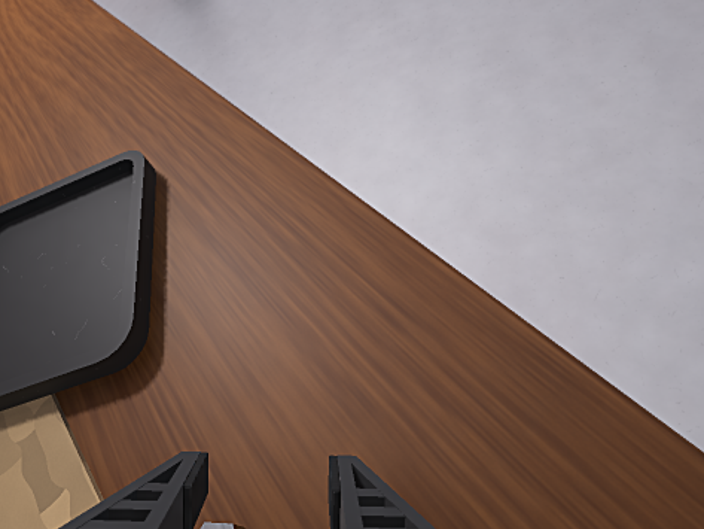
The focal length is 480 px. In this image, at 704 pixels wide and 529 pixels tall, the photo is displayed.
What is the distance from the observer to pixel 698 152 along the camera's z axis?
1.236m

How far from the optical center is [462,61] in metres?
1.674

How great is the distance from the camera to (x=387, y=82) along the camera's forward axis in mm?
1726

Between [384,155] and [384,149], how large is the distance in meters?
0.026

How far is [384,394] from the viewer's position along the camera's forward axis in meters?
0.152

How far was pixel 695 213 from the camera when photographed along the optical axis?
45.21 inches

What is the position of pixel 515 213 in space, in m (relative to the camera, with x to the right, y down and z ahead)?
(0.407, -0.124, 1.274)

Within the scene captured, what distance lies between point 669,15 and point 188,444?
1.840m

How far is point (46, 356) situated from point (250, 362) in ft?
0.314

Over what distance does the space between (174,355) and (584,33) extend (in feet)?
5.771

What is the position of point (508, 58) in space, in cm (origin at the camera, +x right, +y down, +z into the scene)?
(48.5, -64.6, 161.7)

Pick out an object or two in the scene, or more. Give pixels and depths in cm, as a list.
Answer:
- tray (46, 295): 21.4 cm

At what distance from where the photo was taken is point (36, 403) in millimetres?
183

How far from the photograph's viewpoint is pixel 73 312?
203mm

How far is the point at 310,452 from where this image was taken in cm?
14.7
